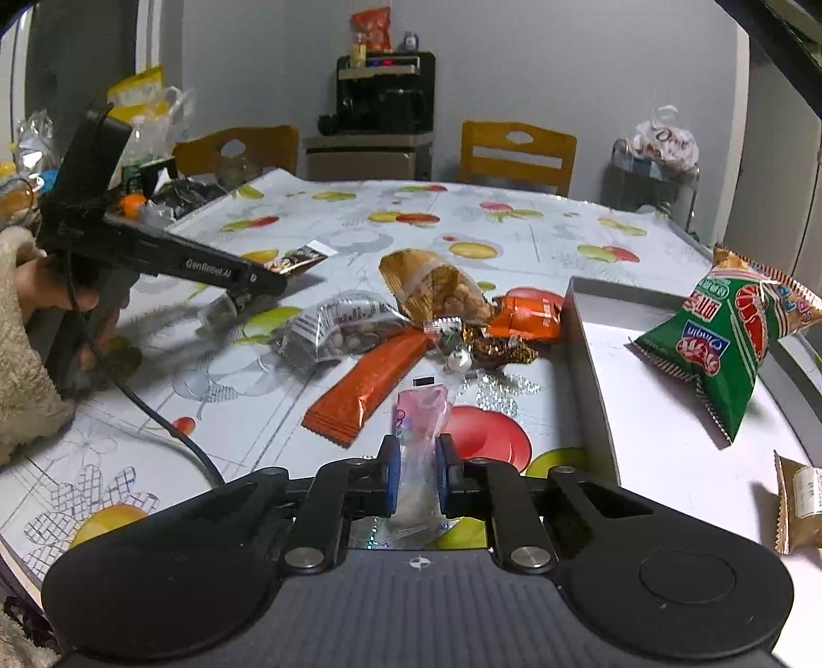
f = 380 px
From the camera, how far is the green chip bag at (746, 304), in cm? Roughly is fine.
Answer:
17 centimeters
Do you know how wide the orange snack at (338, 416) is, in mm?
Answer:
25 millimeters
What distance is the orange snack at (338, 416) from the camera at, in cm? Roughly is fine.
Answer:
19 centimeters
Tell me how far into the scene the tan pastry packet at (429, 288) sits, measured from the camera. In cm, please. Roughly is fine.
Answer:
25 centimeters
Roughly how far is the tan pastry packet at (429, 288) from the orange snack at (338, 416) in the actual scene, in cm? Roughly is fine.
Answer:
11 centimeters
